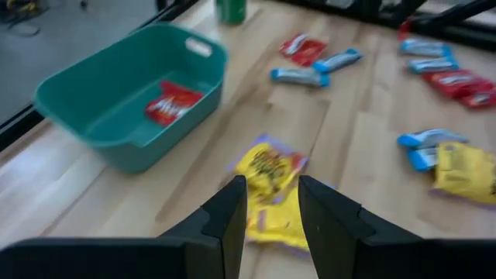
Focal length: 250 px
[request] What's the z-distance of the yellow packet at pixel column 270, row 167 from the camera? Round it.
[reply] 29cm
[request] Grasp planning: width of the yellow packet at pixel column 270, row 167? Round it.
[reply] 6cm
